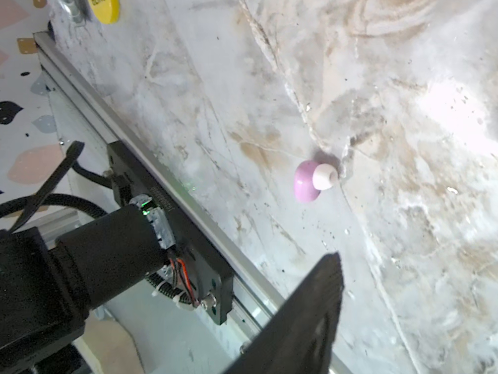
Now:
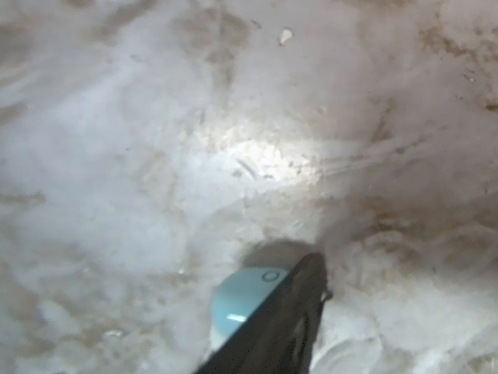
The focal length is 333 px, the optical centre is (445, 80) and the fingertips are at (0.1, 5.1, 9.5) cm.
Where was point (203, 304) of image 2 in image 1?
out of view
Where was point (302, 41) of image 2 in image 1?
out of view
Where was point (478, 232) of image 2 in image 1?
out of view
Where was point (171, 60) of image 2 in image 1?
out of view
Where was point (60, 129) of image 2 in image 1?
[442, 42]
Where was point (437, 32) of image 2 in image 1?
out of view
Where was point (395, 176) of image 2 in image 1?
out of view
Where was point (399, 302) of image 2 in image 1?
out of view
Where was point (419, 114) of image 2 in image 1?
out of view
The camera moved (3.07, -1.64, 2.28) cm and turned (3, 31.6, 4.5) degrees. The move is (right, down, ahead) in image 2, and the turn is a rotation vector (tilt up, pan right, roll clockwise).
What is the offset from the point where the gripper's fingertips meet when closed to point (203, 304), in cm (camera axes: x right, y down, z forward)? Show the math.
In image 1: out of view, so can't triangulate
Depth: about 9.7 cm
Right of the camera: about -7.1 cm
Down from the camera: about 6.1 cm
From the fingertips = (right, down, depth) - fingertips = (-7.1, 6.1, 9.7) - (0.1, 5.1, 9.5) = (-7.2, 1.0, 0.2) cm
Between the fingers? no
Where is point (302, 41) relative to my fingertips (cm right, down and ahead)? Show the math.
In image 1: out of view, so can't triangulate
Depth: about 8.4 cm
Right of the camera = (x - centre x) * depth / focal length = (302 - 445) * 8.4 / 333 = -3.6 cm
Down from the camera = (y - centre y) * depth / focal length = (41 - 80) * 8.4 / 333 = -1.0 cm
From the fingertips = (right, down, depth) - fingertips = (-3.6, -1.0, 8.4) - (0.1, 5.1, 9.5) = (-3.7, -6.1, -1.1) cm
Between the fingers? no
